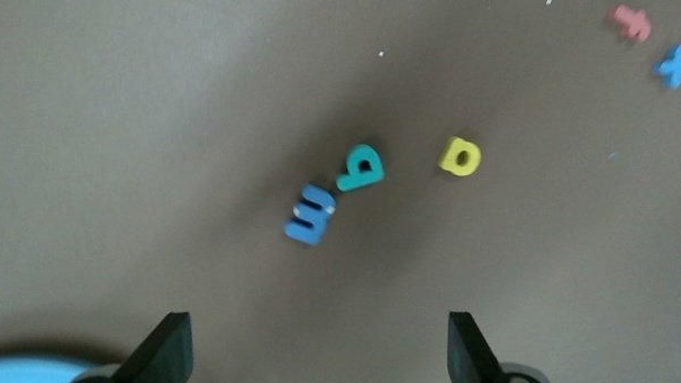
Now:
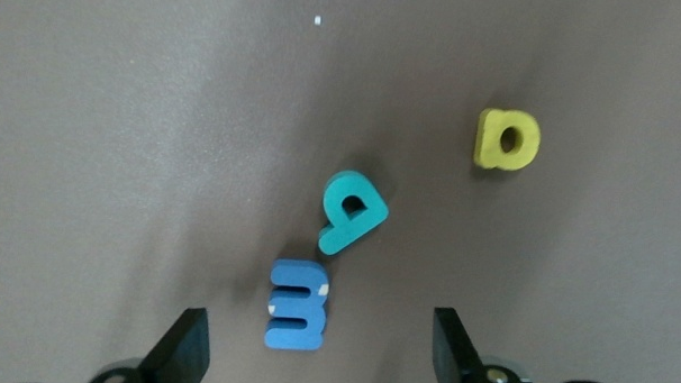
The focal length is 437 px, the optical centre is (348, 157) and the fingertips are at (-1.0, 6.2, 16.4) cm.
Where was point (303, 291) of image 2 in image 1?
[316, 207]
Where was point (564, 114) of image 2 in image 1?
[497, 152]
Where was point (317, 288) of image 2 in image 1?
[326, 207]
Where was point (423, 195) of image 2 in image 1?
[404, 173]
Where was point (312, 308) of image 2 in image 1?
[319, 219]
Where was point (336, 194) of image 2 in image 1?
[356, 157]
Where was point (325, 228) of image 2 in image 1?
[344, 174]
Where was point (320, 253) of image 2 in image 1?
[336, 187]
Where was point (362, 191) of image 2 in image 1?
[372, 159]
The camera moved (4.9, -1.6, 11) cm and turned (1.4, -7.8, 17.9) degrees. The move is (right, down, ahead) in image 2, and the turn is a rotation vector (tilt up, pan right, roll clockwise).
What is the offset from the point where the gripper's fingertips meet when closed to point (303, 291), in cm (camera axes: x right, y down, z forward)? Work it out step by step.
Same point in image 1: (316, 207)
Lens distortion: small
With the camera's turn undone = (316, 207) rotated by (-1.4, 7.8, -17.9) degrees = (393, 216)
Shift in x = 393 - 303 = 90 px
Pixels from centre = 393 - 348 = 45 px
Depth = (focal length * move right - pixels from centre * move ahead) / shift = (437 * 4.9 - 45 * 11) / 90 = (2141.3 - 495) / 90 = 1646.3 / 90 = 18.3 cm
Right of the camera = (x - centre x) * depth / focal length = (303 - 348) * 18.3 / 437 = -1.9 cm
Down from the camera = (y - centre y) * depth / focal length = (291 - 157) * 18.3 / 437 = 5.6 cm
From the fingertips = (right, down, depth) - fingertips = (-1.9, 5.6, 18.3) - (-1.0, 6.2, 16.4) = (-0.9, -0.6, 1.9) cm
Would closing now pinch that exact spot? no
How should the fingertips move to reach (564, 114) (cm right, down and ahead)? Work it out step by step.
Same point in image 1: (497, 152)
Lens distortion: small
With the camera's turn undone = (497, 152) rotated by (-1.4, 7.8, -17.9) degrees = (558, 105)
Shift in y = 105 - 114 = -9 px, too small to triangulate
Estimated depth ~ 18.5 cm
Right of the camera = (x - centre x) * depth / focal length = (564 - 348) * 18.5 / 437 = 9.1 cm
Down from the camera = (y - centre y) * depth / focal length = (114 - 157) * 18.5 / 437 = -1.8 cm
From the fingertips = (right, down, depth) - fingertips = (9.1, -1.8, 18.5) - (-1.0, 6.2, 16.4) = (10.1, -8.0, 2.1) cm
Would closing now pinch that exact spot? no
